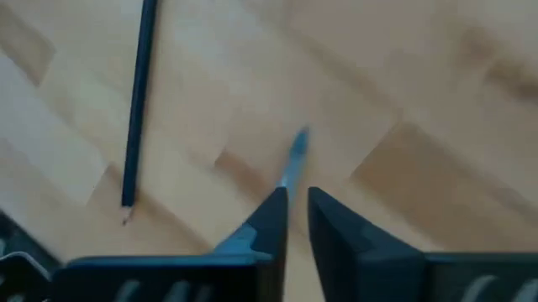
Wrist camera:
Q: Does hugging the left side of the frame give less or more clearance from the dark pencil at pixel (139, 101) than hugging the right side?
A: less
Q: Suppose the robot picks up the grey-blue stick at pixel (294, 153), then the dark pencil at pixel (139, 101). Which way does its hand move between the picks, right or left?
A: left
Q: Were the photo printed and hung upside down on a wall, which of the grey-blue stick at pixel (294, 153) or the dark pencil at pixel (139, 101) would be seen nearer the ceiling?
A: the grey-blue stick
